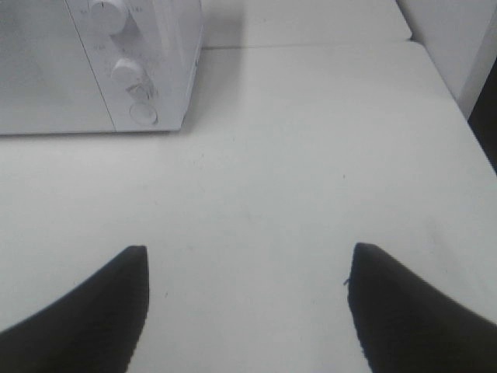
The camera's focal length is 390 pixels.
**Question:** From the gripper's fingertips, is the round button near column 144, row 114 farther than 90 cm away in a straight line?
**Answer:** no

**Question:** From the boxy white microwave oven near column 88, row 65 to the round button near column 144, row 114: what is the 3D move in camera-relative left/right, up/down and forward/back? I need it in centimetres. Count left and down and forward as positive.
**Answer:** [-5.1, +5.1, +5.2]

